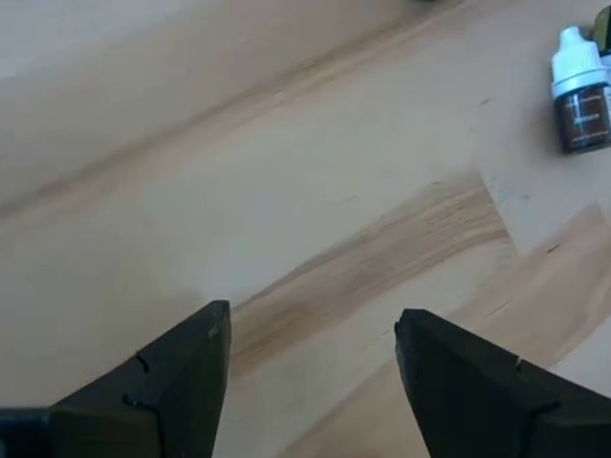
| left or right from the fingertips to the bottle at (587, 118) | right |
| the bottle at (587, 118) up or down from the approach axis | up |
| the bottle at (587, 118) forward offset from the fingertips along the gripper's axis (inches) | 3 |
